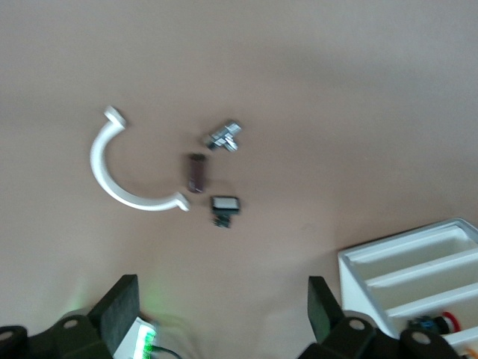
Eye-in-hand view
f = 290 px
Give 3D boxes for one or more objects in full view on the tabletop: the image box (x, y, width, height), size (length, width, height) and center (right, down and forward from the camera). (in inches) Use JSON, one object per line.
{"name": "white curved plastic part", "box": [90, 106, 100, 105], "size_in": [7.8, 3.9, 0.8], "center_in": [-6.8, -0.4, 18.5]}
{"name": "silver metal connector", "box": [204, 120, 38, 32], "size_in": [2.1, 1.8, 0.7], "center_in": [-1.0, -2.8, 18.0]}
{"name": "dark brown cylinder", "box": [188, 153, 18, 40], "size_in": [2.4, 1.0, 0.9], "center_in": [-2.8, -0.5, 19.0]}

